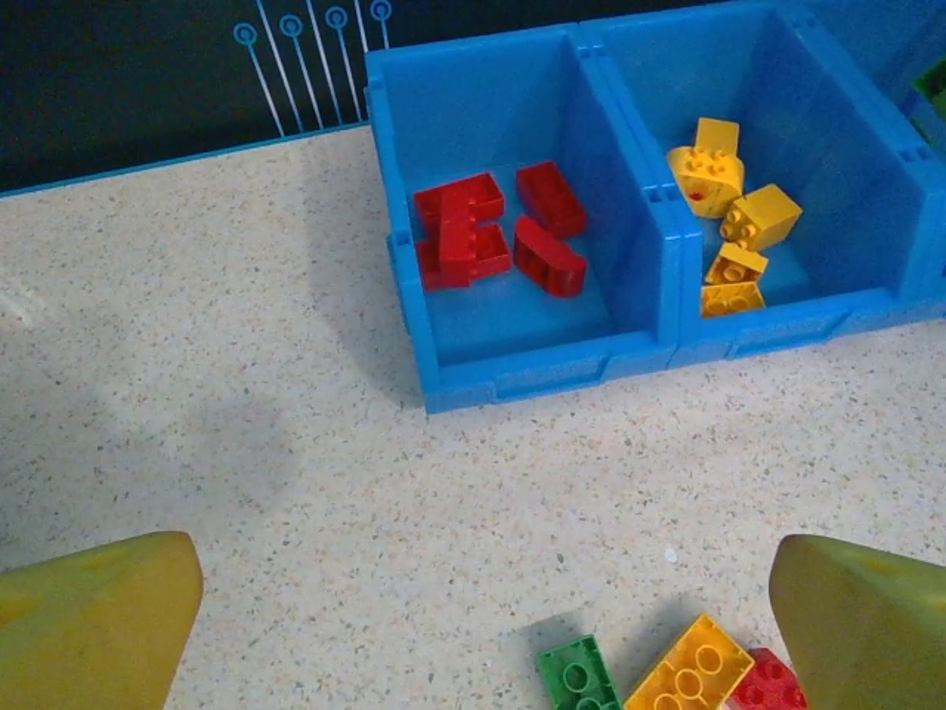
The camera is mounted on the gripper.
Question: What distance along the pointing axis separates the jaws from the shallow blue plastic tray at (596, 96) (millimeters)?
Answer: 334 millimeters

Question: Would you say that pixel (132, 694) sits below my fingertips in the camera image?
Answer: Yes

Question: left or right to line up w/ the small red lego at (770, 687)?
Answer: Right

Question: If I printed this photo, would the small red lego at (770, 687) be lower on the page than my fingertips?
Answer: Yes

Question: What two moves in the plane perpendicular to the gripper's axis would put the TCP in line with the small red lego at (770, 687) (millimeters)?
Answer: Right 143 millimeters, then down 200 millimeters

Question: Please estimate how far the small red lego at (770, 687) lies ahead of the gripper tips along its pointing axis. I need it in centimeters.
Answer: 11.1 centimeters

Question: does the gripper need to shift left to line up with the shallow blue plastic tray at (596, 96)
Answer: No

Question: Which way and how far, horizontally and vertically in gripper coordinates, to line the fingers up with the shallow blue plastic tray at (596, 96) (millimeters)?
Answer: Right 71 millimeters, then up 53 millimeters

